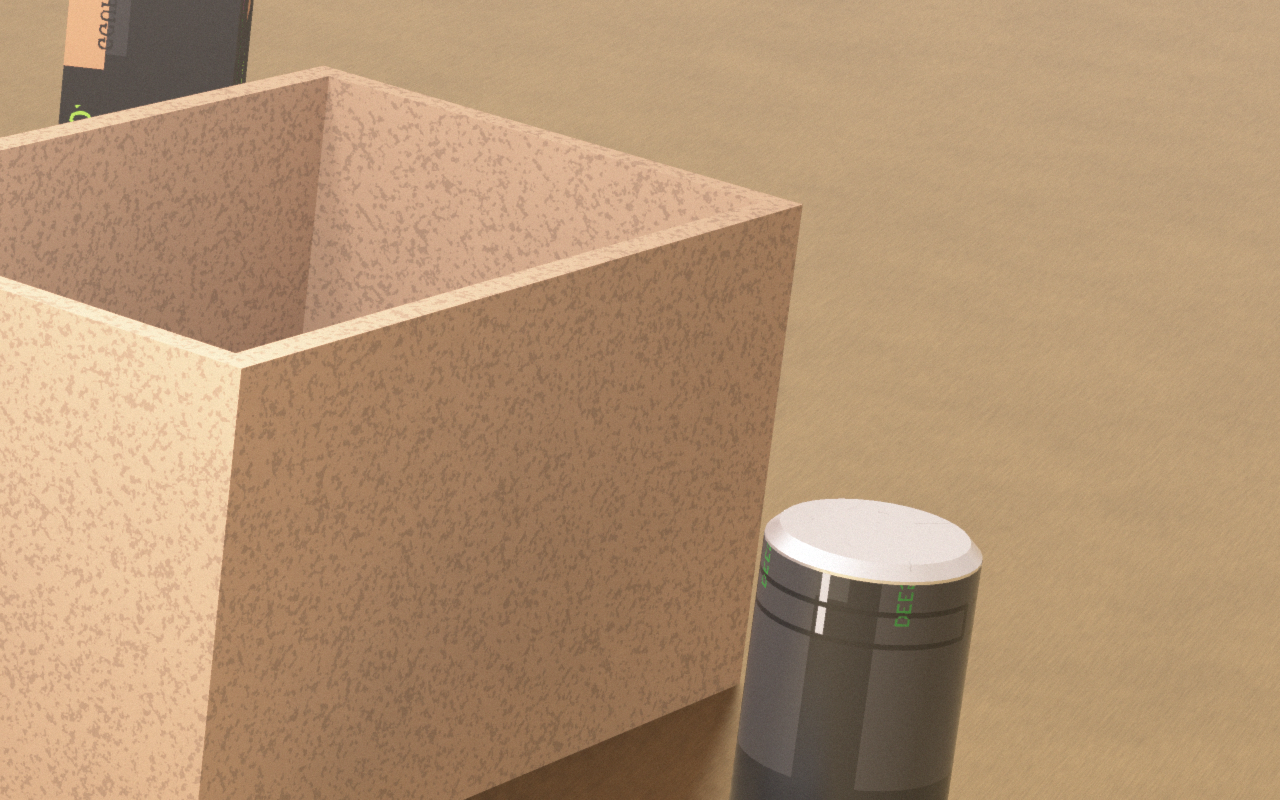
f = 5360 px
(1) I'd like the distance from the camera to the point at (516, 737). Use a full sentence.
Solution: The estimated depth of the point at (516, 737) from the camera is 1.71 m.
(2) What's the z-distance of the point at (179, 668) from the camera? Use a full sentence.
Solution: The scene depth at the point at (179, 668) is 1.56 m.
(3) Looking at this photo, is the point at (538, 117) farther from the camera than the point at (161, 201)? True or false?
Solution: True.
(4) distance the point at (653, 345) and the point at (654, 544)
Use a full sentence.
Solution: distance from the point at (653, 345) to the point at (654, 544) is roughly 0.07 m
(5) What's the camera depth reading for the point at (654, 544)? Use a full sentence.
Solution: Seen from the camera, the point at (654, 544) lies at a depth of 1.75 m.
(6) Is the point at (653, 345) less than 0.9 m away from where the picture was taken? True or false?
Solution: False.
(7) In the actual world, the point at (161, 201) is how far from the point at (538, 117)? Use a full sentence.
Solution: The distance from the point at (161, 201) to the point at (538, 117) is 0.73 m.
